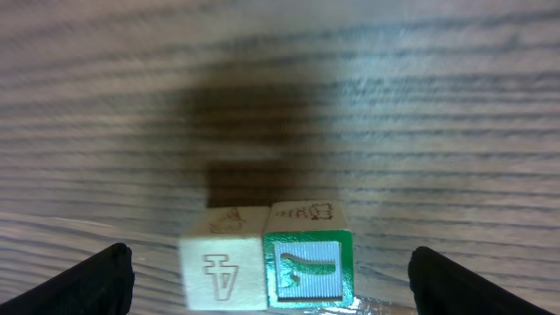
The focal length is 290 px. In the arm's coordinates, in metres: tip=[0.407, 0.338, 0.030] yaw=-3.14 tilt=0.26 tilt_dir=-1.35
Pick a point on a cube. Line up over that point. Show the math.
Cube: at (220, 245)
Going straight down, the gripper lands at: (277, 255)
Error right in the image ≈ -0.021 m
Error up in the image ≈ 0.003 m
Image right, in the arm's axes = (cos(yaw), sin(yaw)) = (cos(-3.14), sin(-3.14)) = (-1.000, -0.002)
Image up, in the arm's axes = (-sin(yaw), cos(yaw)) = (0.002, -1.000)
Move = error right × image right + error up × image up = -0.021 × (-1.000, -0.002) + 0.003 × (0.002, -1.000) = (0.021, -0.003) m
Target = tip + move = (0.407, 0.338) + (0.021, -0.003) = (0.428, 0.335) m
Length of the move = √(0.021² + (-0.003)²) = 0.021 m
Already lined up (within 0.02 m)? 0.021 ≥ 0.02, so no
